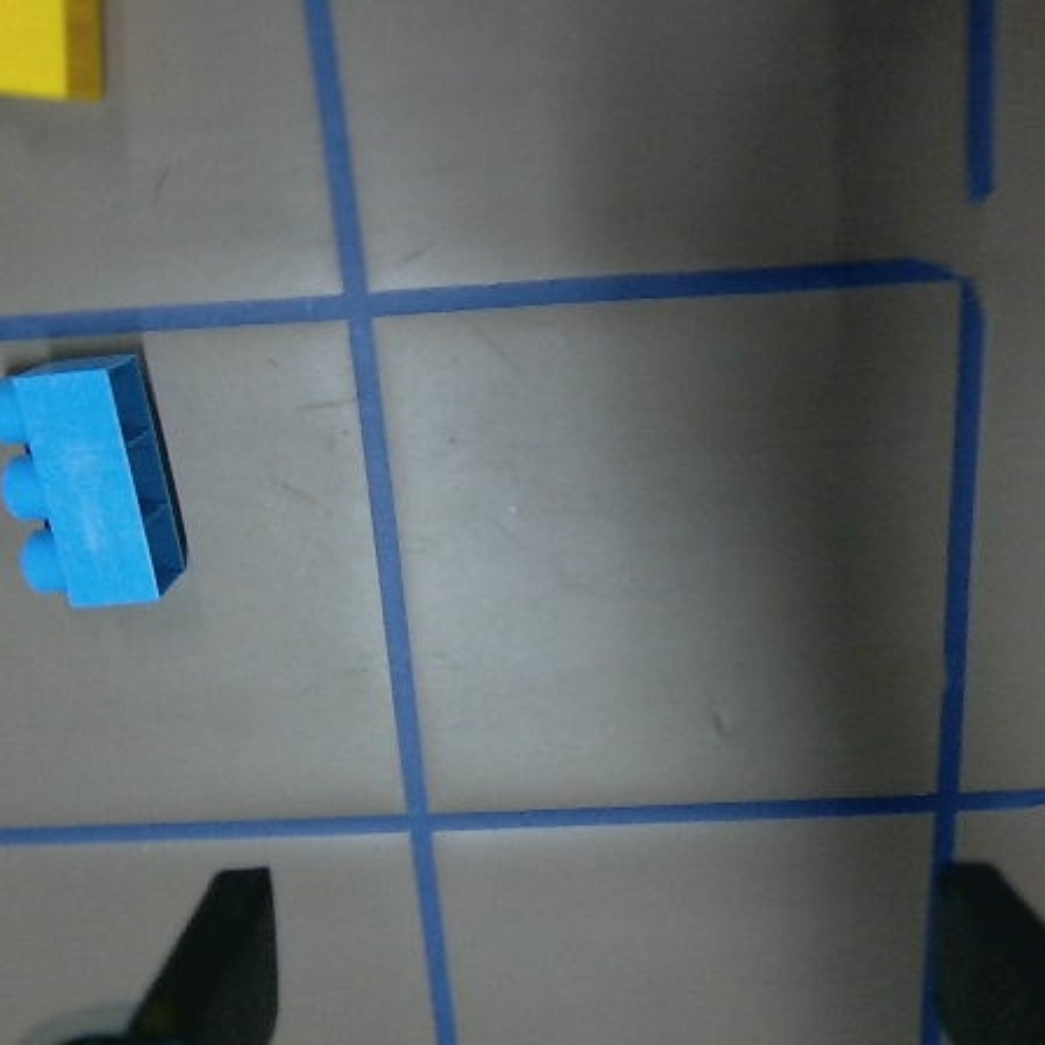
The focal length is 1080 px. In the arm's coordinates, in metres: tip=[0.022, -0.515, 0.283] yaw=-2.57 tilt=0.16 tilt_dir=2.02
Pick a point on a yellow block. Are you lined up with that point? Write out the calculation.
Yellow block: pixel (19, 29)
Where the gripper would land: (574, 439)
Offset right in the picture ≈ -0.189 m
Offset up in the picture ≈ 0.157 m
Picture right, in the arm's axes = (cos(yaw), sin(yaw)) = (cos(-2.57), sin(-2.57)) = (-0.841, -0.541)
Picture up, in the arm's axes = (-sin(yaw), cos(yaw)) = (0.541, -0.841)
Move = offset right × picture right + offset up × picture up = -0.189 × (-0.841, -0.541) + 0.157 × (0.541, -0.841) = (0.244, -0.030) m
Goal = tip + move = (0.022, -0.515) + (0.244, -0.030) = (0.266, -0.545) m
Distance to move = √(0.244² + (-0.030)²) = 0.246 m
Lined up (within 0.02 m)? 0.246 ≥ 0.02, so no
